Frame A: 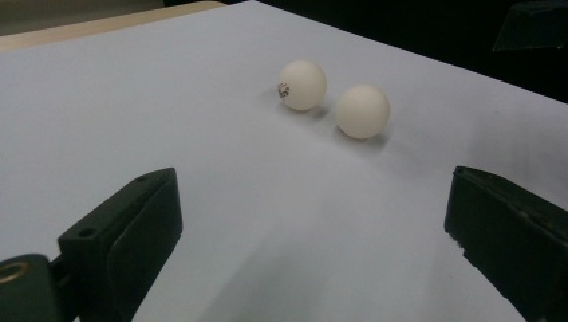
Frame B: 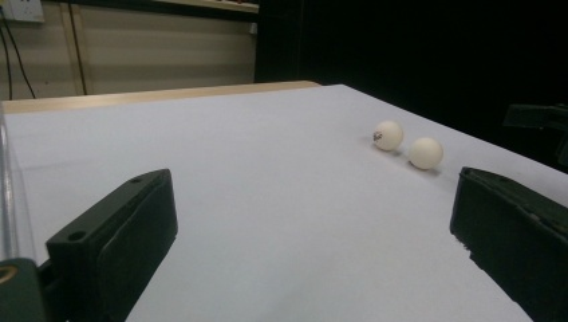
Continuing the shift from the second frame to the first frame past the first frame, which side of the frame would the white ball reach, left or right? left
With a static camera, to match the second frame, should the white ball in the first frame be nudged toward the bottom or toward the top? toward the bottom
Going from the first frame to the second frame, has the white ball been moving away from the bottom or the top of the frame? the top
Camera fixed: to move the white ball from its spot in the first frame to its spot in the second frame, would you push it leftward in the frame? no
